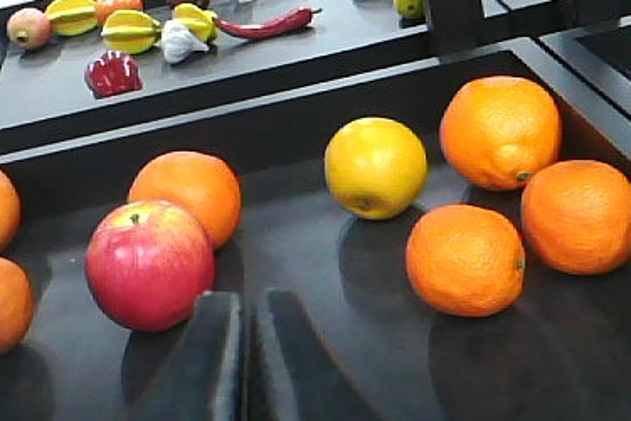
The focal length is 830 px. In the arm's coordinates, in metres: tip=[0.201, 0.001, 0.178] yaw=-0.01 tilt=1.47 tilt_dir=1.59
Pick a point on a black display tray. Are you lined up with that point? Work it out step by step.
Black display tray: at (604, 364)
Going straight down, the gripper lands: below the picture
Error right in the picture ≈ 0.159 m
Error up in the picture ≈ 0.281 m
Picture right, in the arm's axes = (cos(yaw), sin(yaw)) = (cos(-0.01), sin(-0.01)) = (1.000, -0.010)
Picture up, in the arm's axes = (-sin(yaw), cos(yaw)) = (0.010, 1.000)
Move = error right × picture right + error up × picture up = 0.159 × (1.000, -0.010) + 0.281 × (0.010, 1.000) = (0.162, 0.279) m
Goal = tip + move = (0.201, 0.001) + (0.162, 0.279) = (0.363, 0.280) m
Length of the move = √(0.162² + 0.279²) = 0.323 m
Lined up (within 0.02 m)? 0.323 ≥ 0.02, so no
